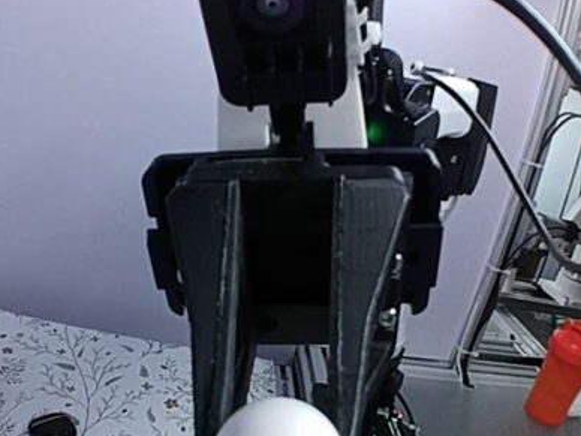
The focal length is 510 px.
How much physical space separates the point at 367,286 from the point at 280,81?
0.203ft

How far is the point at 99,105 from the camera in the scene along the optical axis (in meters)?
0.688

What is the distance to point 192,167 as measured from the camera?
16.9 cm

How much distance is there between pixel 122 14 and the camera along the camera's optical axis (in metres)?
0.653

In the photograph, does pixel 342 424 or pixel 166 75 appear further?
pixel 166 75

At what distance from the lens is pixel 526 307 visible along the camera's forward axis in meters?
1.220

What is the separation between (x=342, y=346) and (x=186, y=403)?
1.850 ft

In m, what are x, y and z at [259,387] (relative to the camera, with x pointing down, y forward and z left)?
(0.238, 0.693, 0.043)

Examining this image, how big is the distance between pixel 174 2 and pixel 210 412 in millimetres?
661

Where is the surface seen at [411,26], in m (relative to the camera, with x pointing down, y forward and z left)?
(-0.276, 0.687, -0.173)

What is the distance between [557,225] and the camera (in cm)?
77.2

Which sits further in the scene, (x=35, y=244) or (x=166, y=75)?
(x=35, y=244)

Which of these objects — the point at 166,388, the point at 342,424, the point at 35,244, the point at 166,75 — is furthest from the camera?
the point at 35,244

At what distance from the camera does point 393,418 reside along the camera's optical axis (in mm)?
661

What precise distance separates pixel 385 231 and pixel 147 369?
0.616 metres

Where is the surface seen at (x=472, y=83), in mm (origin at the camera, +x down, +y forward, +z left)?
(-134, 471, -179)

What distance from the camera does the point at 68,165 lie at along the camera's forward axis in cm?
70.9

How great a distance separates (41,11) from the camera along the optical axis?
640 mm

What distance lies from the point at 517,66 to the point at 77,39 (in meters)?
0.652

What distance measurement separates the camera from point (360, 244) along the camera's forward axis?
135 mm

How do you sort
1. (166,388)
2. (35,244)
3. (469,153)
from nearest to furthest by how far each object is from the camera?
(469,153) < (166,388) < (35,244)

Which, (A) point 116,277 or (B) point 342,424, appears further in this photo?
(A) point 116,277

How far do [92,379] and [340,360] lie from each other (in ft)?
1.970
